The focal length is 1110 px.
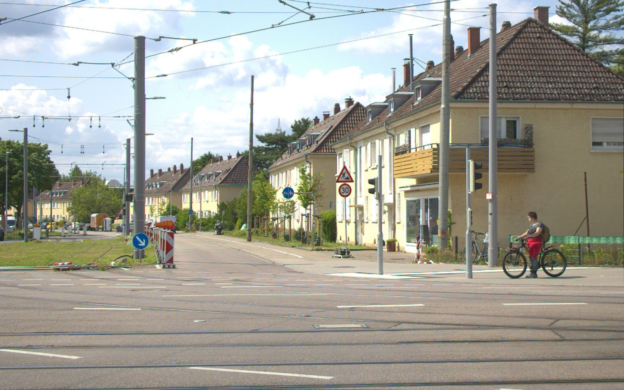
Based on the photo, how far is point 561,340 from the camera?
13.0 metres

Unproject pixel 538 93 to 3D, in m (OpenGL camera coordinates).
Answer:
(9.37, 3.99, -45.58)

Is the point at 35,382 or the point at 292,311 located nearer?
the point at 35,382

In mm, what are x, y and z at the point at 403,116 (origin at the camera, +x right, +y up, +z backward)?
(4847, 3841, -57719)

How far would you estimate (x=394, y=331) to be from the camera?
547 inches

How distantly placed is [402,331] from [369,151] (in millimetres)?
50860

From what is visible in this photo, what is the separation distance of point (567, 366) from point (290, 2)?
12892 mm

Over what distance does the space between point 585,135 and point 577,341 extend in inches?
1346

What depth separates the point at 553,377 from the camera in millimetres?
9726

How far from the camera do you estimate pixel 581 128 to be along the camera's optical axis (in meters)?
45.6

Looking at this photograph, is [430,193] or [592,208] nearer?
[592,208]

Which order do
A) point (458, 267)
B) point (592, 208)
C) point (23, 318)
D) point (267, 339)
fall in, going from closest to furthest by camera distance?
point (267, 339), point (23, 318), point (458, 267), point (592, 208)

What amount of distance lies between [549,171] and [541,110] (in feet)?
8.20

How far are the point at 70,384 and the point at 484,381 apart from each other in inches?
140

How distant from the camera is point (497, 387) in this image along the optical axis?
9.44 m

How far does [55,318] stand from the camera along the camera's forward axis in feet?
50.5

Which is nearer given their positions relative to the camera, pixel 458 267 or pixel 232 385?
pixel 232 385

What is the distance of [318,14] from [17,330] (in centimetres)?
1079

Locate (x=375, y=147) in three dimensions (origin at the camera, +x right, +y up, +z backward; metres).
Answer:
(3.67, 2.43, -62.56)

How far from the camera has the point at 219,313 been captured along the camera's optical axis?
16453mm

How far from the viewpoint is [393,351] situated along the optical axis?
11.7 metres

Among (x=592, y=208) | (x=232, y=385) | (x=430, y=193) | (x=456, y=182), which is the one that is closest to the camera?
(x=232, y=385)

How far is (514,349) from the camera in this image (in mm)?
11923
